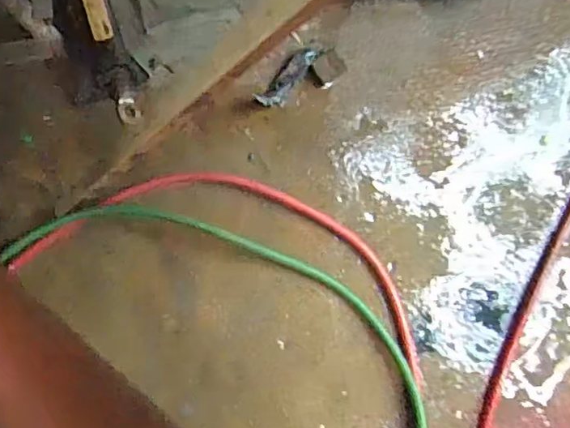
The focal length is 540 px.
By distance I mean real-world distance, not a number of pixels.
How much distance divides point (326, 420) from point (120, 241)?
34.8cm

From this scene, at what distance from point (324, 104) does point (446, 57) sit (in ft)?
0.563

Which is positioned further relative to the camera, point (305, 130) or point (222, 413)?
point (305, 130)

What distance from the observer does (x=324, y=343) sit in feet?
2.340

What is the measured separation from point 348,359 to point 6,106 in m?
0.549

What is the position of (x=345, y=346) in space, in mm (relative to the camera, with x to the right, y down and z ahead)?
(71, 169, 716)

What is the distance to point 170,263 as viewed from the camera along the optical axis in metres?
0.669

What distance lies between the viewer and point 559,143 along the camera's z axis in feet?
2.527

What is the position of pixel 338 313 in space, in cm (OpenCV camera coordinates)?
(6.3, 12.7, 71.5)

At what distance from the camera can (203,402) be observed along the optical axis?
67.0cm

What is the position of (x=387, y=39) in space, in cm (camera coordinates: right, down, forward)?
(12.8, -23.1, 77.9)

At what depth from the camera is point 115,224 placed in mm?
657

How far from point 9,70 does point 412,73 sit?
530 millimetres

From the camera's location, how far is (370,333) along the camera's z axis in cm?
71.6

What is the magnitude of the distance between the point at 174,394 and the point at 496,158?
506mm

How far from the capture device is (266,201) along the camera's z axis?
0.719 metres

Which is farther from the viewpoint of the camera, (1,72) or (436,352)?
(436,352)

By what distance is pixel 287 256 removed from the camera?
27.61 inches

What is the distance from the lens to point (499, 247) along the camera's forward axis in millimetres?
766

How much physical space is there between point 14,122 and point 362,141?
0.456 meters
